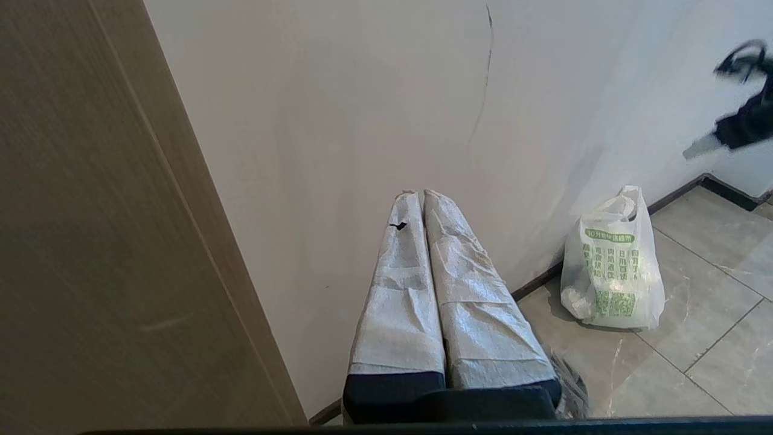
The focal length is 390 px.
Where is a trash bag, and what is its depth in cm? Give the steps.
Position in the image: (613, 265)
Opposite edges: (612, 197), (612, 327)
Span in pixels = 327 − 197 = 130 px
Actual span ≈ 33.1 cm
Depth = focal length × actual span ÷ span in pixels = 390 × 33.1 ÷ 130 = 99.3 cm
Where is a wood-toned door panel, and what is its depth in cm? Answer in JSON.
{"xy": [90, 242], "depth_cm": 17.8}
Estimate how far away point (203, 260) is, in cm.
22.4
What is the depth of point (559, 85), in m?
0.60
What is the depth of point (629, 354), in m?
0.97
